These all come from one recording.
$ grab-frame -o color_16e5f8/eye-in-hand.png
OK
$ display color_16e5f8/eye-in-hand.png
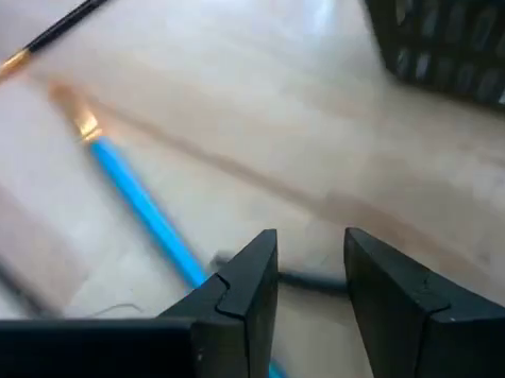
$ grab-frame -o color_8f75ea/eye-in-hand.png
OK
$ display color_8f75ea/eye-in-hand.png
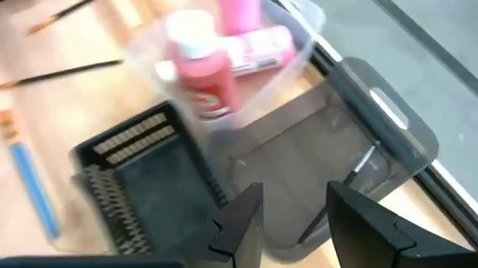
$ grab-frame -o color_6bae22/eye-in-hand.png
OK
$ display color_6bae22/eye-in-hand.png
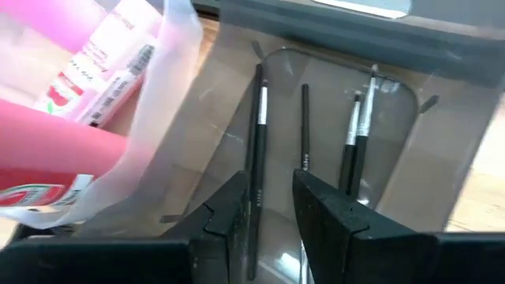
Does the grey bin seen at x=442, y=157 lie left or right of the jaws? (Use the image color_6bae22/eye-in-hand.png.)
right

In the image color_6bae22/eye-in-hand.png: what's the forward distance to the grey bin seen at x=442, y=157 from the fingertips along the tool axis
around 50 mm

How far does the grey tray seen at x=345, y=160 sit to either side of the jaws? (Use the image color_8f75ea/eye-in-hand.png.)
right by 75 mm

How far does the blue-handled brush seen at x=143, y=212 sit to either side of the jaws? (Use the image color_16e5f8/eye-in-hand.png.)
left by 67 mm

